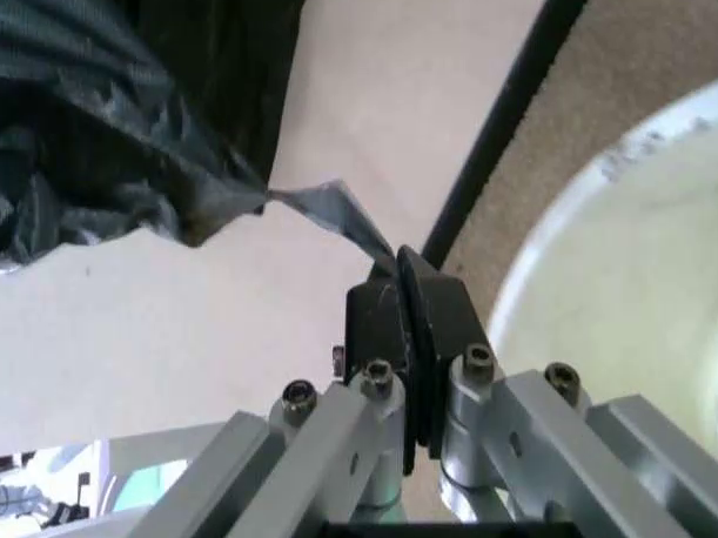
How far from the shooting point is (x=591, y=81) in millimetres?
443

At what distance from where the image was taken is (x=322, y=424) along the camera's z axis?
7.3 cm

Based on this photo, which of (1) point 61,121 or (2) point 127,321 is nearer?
(1) point 61,121

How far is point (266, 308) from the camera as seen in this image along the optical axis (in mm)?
534

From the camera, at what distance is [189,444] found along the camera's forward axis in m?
0.92

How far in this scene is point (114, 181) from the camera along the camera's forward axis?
0.28 meters

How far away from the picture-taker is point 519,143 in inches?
20.44

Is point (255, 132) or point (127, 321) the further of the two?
point (127, 321)

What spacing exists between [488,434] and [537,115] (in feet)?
1.61

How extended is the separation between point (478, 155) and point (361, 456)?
19.00 inches

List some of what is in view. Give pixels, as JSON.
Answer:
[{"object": "stretched strip", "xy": [323, 208]}]

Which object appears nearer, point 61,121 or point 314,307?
point 61,121

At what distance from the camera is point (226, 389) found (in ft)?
2.00

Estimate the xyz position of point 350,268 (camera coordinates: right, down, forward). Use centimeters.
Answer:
(-1.2, -0.1, 54.8)

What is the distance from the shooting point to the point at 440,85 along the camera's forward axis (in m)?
0.42

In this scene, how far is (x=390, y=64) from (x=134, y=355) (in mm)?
421

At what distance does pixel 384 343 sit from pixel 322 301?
468 mm

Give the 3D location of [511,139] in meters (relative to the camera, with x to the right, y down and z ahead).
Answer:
(0.206, -0.131, 0.514)
